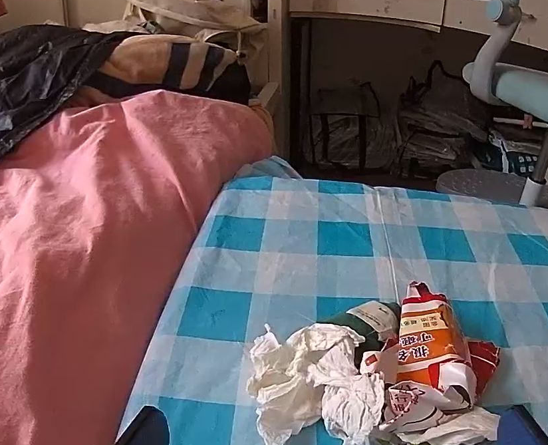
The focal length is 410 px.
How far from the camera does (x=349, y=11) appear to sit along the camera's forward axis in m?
0.98

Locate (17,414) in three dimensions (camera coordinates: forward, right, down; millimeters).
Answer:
(212, -177, 115)

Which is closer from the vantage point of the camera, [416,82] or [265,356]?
[265,356]

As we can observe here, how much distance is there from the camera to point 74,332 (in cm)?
28.0

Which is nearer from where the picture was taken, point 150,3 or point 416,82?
point 150,3

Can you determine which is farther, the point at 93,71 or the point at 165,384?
the point at 93,71

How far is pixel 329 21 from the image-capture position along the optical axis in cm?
147.7

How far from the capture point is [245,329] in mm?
317

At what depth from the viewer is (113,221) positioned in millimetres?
376

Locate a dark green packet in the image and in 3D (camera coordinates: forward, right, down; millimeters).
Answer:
(367, 322), at (282, 67, 71)

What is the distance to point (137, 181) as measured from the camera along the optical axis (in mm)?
447

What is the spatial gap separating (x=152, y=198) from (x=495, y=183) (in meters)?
0.96

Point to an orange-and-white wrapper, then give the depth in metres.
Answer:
[423,349], 0.257 metres

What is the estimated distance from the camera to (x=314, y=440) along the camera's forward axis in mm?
233

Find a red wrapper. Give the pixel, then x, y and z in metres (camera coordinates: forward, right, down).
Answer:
(487, 359), at (0.267, 0.160, 0.100)

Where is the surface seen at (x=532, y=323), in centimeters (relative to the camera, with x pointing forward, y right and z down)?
(30.6, 23.0, 8.4)

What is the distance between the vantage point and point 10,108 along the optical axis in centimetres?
56.1

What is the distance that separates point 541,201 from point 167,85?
36.34 inches

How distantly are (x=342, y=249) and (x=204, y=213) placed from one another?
0.536 feet

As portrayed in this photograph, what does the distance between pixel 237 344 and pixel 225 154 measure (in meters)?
0.31
